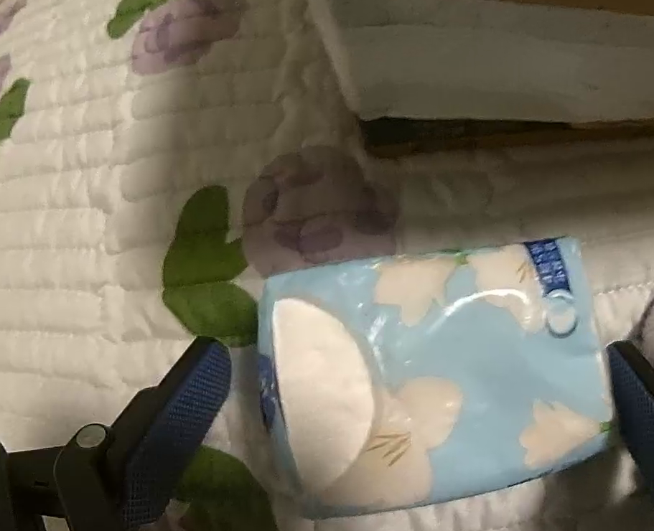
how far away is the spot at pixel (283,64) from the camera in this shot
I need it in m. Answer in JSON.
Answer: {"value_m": 0.135}
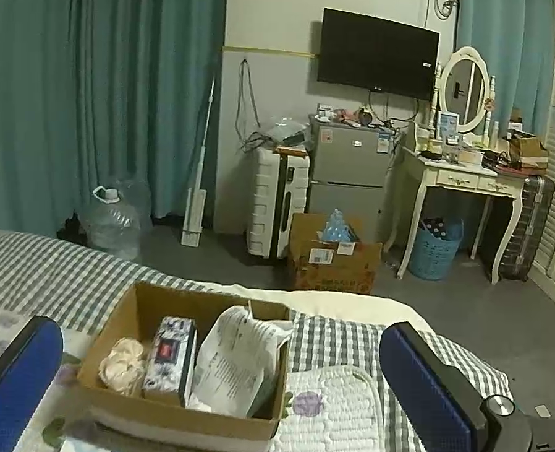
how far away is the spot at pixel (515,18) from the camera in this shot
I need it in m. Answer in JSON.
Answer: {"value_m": 1.883}
